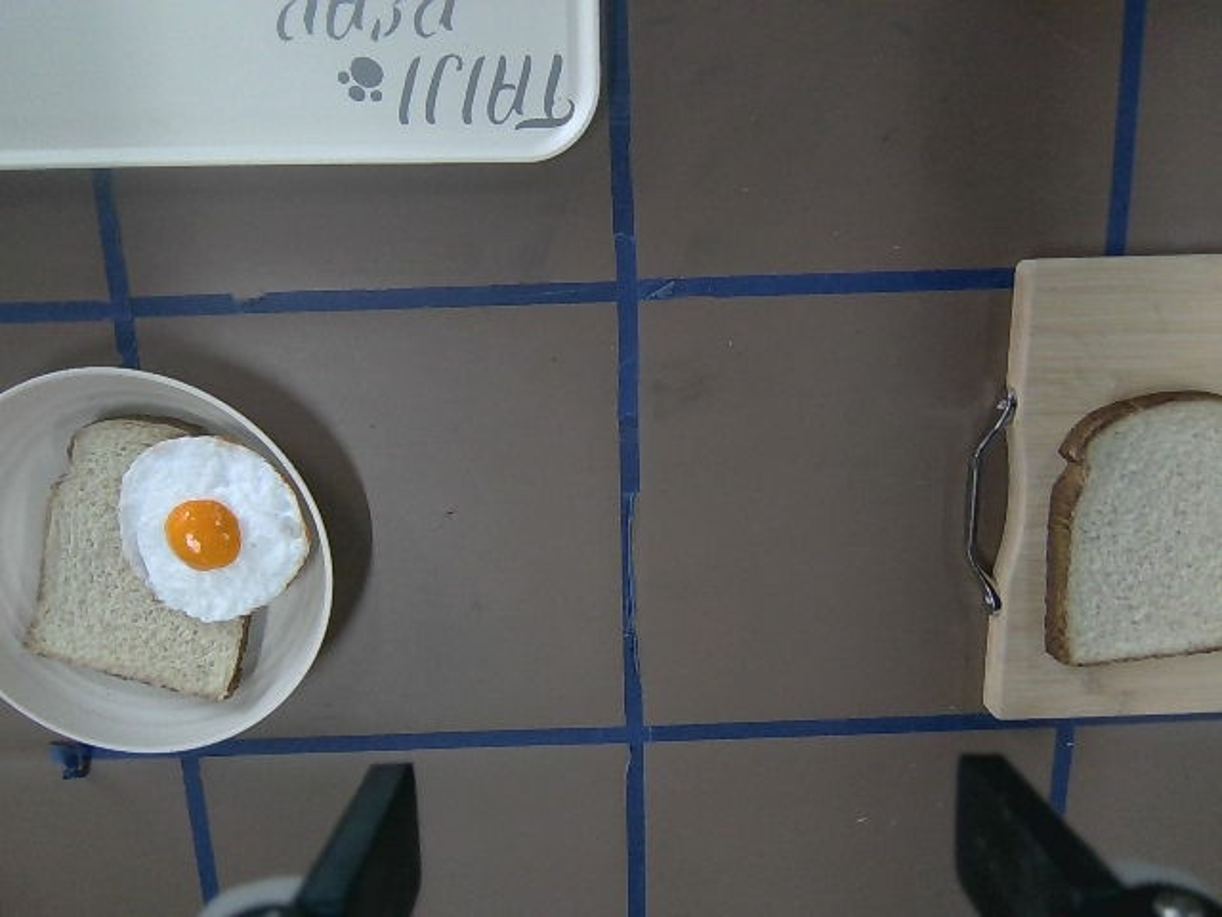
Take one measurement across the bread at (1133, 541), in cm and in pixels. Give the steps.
Physical size: about 13.3 cm
Opposite edges: (1133, 400), (1133, 658)
Apparent size = 658 - 400 = 258 px
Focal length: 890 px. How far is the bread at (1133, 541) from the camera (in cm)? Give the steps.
Depth = focal length * physical size / apparent size = 890 * 13.3 / 258 = 45.9 cm
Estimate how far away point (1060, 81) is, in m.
0.406
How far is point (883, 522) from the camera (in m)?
0.454
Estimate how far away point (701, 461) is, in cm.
44.6
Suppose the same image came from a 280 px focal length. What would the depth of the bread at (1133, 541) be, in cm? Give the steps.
Depth = focal length * physical size / apparent size = 280 * 13.3 / 258 = 14.4 cm
